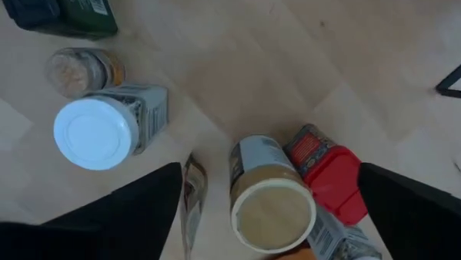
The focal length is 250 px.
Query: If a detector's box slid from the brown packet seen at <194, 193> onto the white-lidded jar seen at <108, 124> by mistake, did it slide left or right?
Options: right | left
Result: left
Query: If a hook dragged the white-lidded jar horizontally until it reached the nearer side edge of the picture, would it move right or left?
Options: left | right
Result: left
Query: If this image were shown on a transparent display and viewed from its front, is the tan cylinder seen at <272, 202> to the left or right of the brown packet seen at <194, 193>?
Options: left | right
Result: right
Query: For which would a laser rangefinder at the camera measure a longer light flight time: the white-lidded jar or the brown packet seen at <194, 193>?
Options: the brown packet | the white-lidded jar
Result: the brown packet
